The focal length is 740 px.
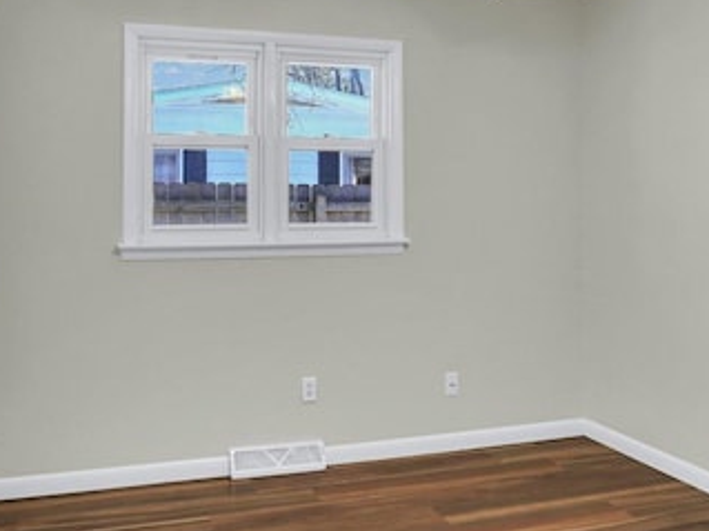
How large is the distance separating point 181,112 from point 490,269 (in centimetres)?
184

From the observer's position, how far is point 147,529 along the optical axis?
9.86ft

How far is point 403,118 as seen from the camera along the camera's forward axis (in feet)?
12.8

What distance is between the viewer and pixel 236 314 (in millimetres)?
3630

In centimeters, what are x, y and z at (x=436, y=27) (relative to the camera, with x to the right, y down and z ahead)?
(43, -126, 395)

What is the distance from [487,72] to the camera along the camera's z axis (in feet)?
13.3

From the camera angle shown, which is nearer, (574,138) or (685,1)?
(685,1)

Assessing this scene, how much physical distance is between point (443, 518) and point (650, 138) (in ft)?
7.03

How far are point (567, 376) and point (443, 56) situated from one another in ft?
6.33

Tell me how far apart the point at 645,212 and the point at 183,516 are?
8.81 ft

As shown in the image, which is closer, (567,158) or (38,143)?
(38,143)

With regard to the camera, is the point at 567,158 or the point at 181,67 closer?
the point at 181,67

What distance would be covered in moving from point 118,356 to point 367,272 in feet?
4.30

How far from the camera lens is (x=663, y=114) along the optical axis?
12.2 ft

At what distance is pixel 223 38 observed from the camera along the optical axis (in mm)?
3570

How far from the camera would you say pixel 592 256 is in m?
4.22

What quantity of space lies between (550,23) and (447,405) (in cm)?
220

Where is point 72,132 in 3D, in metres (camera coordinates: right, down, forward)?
(-1.29, -0.61, 3.33)

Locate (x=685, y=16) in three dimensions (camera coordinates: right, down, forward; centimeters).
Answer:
(155, -117, 355)

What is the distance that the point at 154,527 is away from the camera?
9.94ft

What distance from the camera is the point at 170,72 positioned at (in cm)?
358
